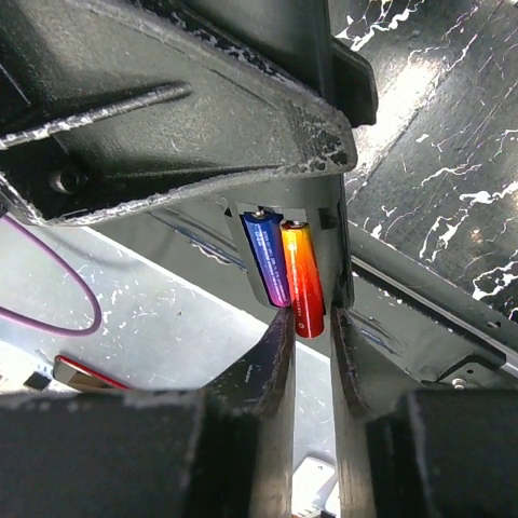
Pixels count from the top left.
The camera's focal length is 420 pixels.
In the direction the gripper is pointing, how far off is the seated blue-purple battery at pixel [262, 223]?
Answer: 0.6 centimeters
Relative to where the hand is now, is the seated blue-purple battery at pixel [262, 223] left or right?
[a] right
[b] left
Answer: b
Give me the fingertip distance to the slim red-orange battery at pixel [299, 253].
[a] 1.5 centimeters
[b] 3.2 centimeters
Answer: b
